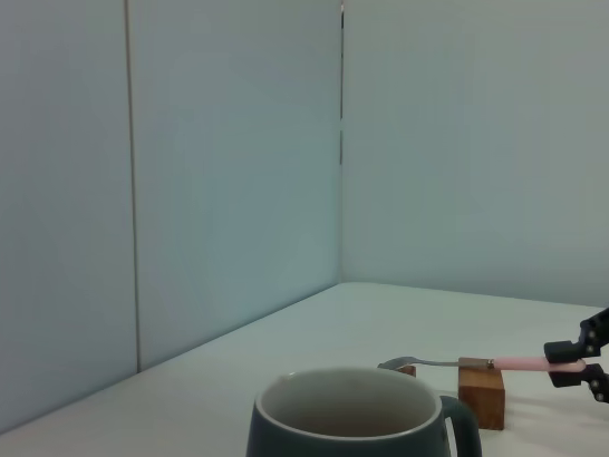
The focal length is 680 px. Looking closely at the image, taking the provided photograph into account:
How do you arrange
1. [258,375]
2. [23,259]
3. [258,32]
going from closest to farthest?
[23,259] → [258,375] → [258,32]

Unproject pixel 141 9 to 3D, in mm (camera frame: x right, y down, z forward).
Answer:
(-138, -186, 578)

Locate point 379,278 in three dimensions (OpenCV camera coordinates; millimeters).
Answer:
(107, 71, 965)

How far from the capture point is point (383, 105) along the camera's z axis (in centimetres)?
93.6

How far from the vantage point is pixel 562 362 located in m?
0.503

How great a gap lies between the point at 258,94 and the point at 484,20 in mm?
320

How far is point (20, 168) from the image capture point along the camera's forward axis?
0.478 m

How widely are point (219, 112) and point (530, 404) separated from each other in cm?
39.6

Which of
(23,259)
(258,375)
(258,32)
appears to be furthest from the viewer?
(258,32)

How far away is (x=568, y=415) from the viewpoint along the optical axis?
503 mm

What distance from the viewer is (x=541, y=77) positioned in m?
0.842

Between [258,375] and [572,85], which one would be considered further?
[572,85]

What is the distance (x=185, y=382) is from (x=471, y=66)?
0.553 metres

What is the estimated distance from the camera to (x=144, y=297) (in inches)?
23.60

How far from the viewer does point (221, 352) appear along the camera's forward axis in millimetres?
655

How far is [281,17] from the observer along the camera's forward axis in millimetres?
789

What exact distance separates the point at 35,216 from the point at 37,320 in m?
0.076

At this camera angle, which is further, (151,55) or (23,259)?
(151,55)

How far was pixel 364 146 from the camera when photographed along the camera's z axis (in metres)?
0.955

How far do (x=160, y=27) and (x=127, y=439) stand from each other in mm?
349

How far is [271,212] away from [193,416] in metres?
0.327

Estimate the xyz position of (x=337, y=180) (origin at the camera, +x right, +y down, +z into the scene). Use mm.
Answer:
(46, -68, 946)
